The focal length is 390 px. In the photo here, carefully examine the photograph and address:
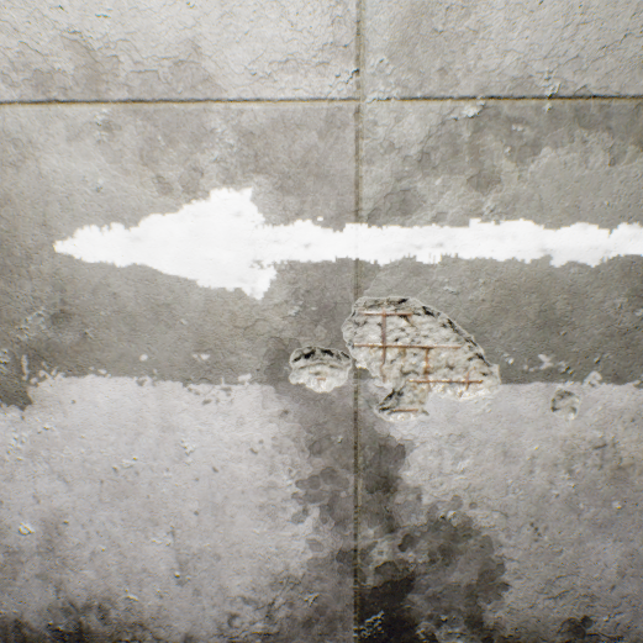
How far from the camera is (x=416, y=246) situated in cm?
137

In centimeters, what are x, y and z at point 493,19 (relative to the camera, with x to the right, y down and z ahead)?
(51, -90, 112)

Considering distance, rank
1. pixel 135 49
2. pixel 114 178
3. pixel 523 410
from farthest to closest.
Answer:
pixel 523 410, pixel 114 178, pixel 135 49

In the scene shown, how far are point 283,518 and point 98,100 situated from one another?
164 cm

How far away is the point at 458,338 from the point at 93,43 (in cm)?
153

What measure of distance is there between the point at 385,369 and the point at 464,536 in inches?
29.9

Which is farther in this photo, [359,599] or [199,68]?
[359,599]

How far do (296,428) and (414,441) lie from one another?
0.45 metres

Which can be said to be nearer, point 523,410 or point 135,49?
point 135,49

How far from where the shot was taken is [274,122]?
4.17 feet

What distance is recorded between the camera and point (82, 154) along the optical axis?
1.34m

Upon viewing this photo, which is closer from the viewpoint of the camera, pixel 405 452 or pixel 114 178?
pixel 114 178

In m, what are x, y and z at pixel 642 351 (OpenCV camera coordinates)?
(1.18, 0.11, 1.41)

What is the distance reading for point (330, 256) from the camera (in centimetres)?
139

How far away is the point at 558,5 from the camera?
109cm

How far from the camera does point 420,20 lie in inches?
44.4

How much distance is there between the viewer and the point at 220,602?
169cm

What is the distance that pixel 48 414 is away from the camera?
1.58m

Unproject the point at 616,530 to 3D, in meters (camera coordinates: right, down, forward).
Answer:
(1.17, 0.82, 1.55)

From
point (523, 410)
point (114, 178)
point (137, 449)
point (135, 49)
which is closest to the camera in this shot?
point (135, 49)

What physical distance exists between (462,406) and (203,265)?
3.58ft

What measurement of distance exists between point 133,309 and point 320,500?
1021mm

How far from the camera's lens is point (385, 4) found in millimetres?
1115
